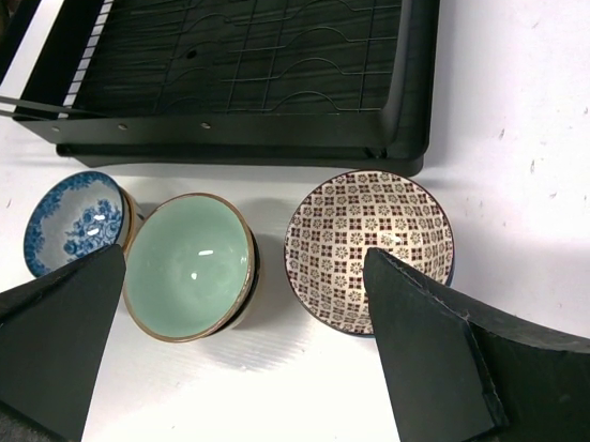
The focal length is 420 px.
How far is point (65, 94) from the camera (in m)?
0.52
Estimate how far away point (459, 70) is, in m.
0.39
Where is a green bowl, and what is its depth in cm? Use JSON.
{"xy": [191, 257], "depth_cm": 38.2}
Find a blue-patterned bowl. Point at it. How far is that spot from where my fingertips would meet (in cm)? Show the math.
Where the fingertips would meet: at (240, 256), depth ~ 14.9 cm
Blue-patterned bowl: at (81, 217), depth ~ 46.2 cm
Forward = object depth - fingertip depth = 46.2 - 14.9 = 31.3 cm
Right of the fingertips ~ -18.6 cm
Down from the fingertips ~ -0.4 cm
Total distance = sqrt(forward**2 + right**2 + down**2) = sqrt(31.3**2 + (-18.6)**2 + (-0.4)**2) = 36.4 cm
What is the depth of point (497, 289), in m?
0.32
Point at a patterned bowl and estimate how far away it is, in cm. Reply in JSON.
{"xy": [360, 211], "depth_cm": 34.0}
